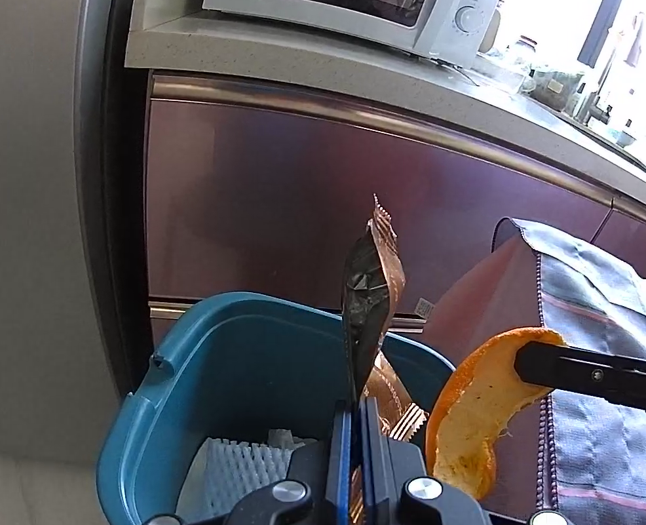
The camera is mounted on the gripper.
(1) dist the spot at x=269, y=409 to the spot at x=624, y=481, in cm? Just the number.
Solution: 26.4
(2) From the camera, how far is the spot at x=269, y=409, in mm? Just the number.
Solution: 313
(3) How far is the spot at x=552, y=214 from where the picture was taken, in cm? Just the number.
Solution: 56.3
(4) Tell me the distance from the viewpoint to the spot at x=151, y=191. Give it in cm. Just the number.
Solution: 45.5
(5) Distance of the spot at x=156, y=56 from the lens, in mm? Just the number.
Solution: 352
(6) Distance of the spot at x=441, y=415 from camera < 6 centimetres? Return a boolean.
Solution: false
